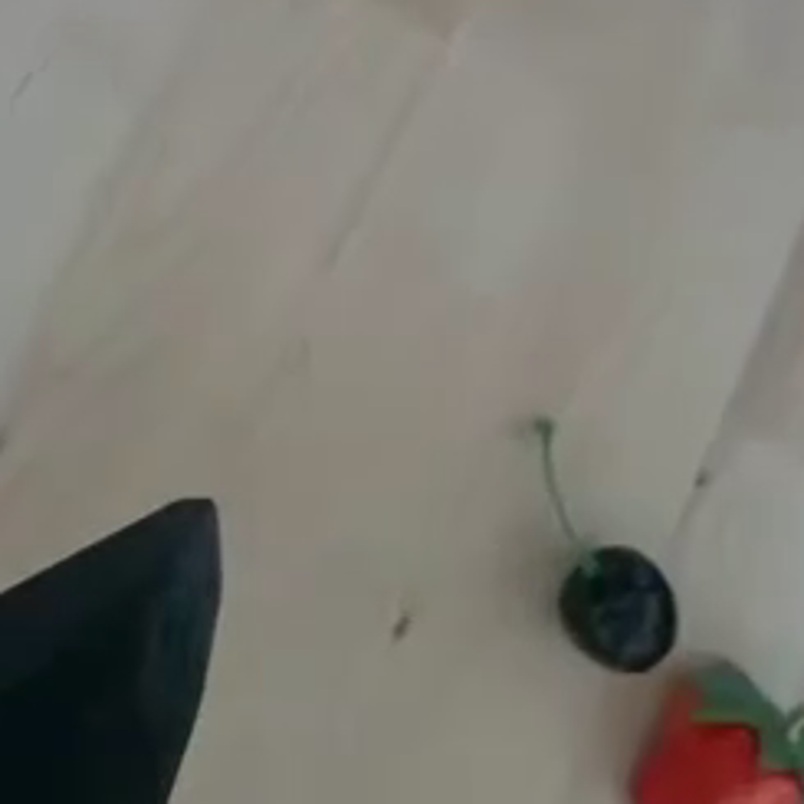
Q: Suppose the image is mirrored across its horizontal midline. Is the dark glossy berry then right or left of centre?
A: right
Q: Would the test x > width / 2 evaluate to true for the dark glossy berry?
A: yes
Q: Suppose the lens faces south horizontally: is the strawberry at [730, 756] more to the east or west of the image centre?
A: west
